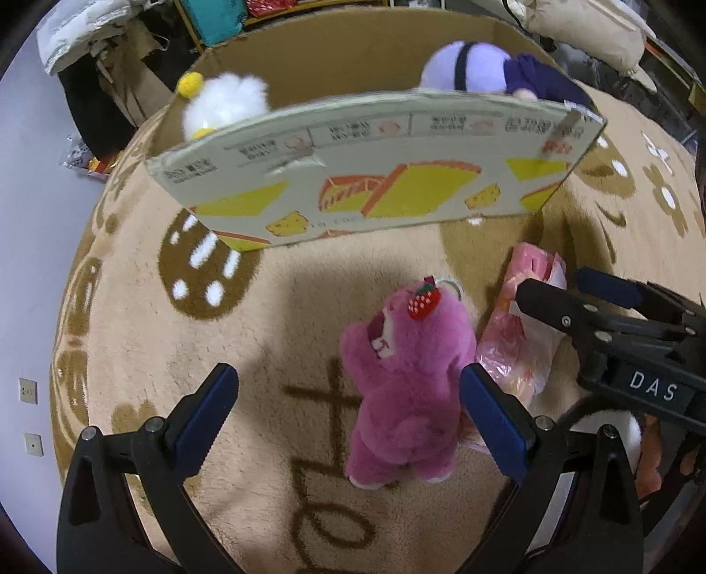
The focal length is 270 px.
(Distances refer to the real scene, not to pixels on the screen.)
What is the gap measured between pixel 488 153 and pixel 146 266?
277mm

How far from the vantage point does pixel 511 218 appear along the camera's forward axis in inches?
7.10

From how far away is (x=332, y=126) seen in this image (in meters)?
0.093

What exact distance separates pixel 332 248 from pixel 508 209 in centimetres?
13.3

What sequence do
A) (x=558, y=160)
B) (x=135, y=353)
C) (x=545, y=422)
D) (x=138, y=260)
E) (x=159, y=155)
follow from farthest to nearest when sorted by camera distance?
1. (x=138, y=260)
2. (x=135, y=353)
3. (x=558, y=160)
4. (x=159, y=155)
5. (x=545, y=422)

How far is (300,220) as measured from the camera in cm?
16.1

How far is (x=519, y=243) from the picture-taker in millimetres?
164

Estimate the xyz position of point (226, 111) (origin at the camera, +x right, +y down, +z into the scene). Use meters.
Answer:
(-0.067, -0.097, 0.114)

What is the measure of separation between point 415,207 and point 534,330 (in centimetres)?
10.6

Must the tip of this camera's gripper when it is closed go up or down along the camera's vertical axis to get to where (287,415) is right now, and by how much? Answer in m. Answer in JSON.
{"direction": "down", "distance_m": 0.045}

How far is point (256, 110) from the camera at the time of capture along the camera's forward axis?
0.409 feet

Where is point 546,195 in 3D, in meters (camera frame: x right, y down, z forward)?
(0.143, -0.067, 0.152)

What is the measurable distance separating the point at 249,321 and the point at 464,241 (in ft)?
0.524

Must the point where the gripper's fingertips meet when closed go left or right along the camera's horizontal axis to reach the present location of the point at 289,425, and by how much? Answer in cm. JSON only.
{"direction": "left", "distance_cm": 3.8}

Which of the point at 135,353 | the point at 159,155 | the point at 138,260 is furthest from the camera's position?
the point at 138,260

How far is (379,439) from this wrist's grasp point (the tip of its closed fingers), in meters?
0.042

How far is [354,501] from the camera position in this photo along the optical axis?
132 millimetres

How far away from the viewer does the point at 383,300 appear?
0.172 meters

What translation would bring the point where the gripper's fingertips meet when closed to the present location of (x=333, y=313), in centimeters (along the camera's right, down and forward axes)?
(-1.0, -1.9, 4.3)

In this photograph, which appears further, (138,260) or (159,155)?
(138,260)

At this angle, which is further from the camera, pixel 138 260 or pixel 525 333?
pixel 138 260

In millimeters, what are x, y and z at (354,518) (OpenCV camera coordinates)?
(3, 146, 127)

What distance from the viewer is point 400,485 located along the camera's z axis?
133 mm

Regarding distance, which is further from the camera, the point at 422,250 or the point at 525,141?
the point at 422,250

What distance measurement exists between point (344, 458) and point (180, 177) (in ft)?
0.584

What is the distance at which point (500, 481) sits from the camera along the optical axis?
12.6 centimetres

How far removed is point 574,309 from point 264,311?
0.589 feet
